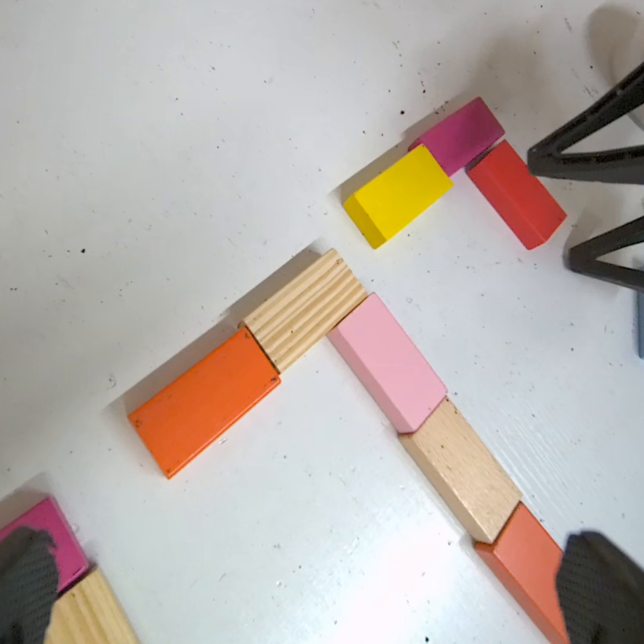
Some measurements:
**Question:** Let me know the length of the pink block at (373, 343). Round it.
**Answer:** 6 cm.

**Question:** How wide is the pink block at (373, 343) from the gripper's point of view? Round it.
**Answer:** 3 cm.

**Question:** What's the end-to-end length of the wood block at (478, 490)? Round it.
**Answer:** 6 cm.

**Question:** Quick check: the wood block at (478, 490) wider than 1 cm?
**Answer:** Yes.

